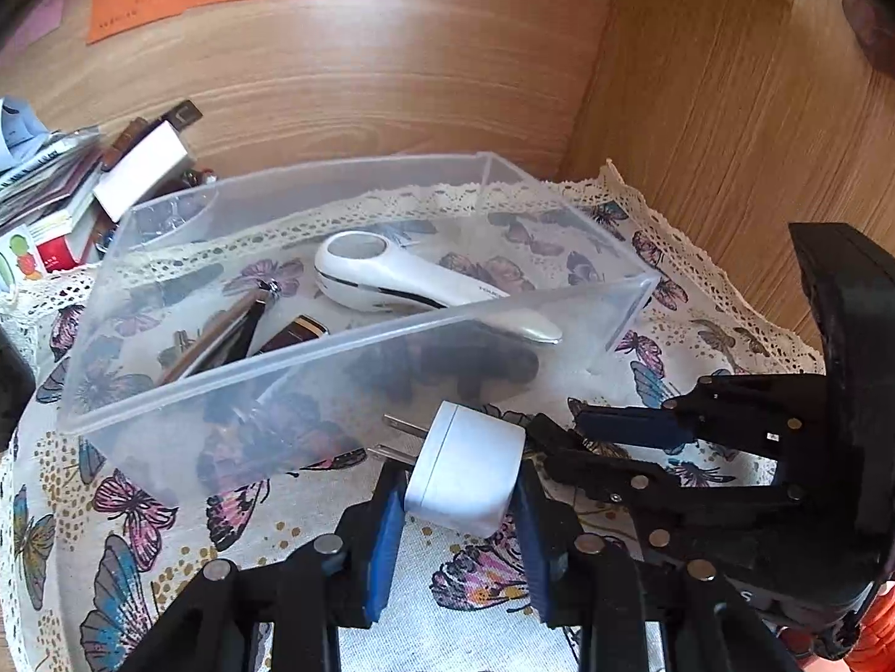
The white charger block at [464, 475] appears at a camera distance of 0.10 meters.
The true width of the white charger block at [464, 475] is 0.03 meters.
